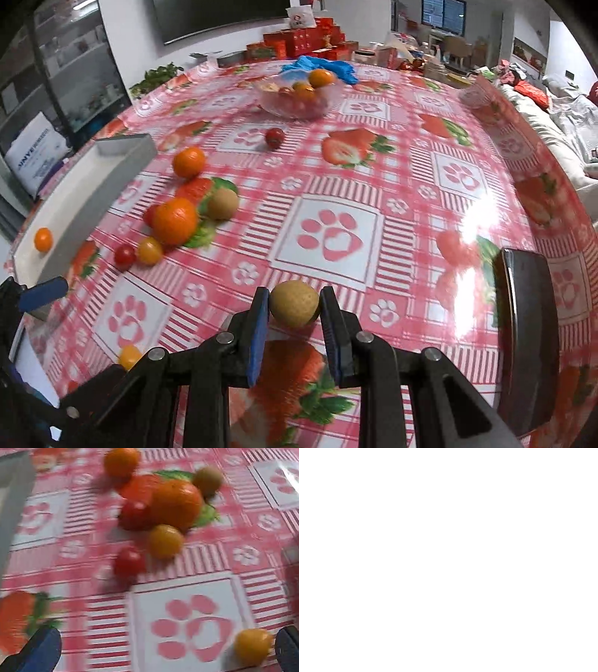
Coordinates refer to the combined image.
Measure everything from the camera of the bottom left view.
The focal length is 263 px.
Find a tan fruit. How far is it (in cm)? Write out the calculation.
Location: (208, 480)
Endpoints: (199, 468), (217, 492)
Apparent size = sqrt((217 - 199)**2 + (492 - 468)**2) = 30 px
True size ~ 2.5 cm
Depth = focal length * true size / apparent size = 263 * 2.5 / 30 = 21.9 cm
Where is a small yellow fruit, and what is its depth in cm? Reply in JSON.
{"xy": [252, 646], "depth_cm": 12.9}
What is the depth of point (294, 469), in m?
0.247
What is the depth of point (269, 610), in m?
0.156
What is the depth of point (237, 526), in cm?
20.2
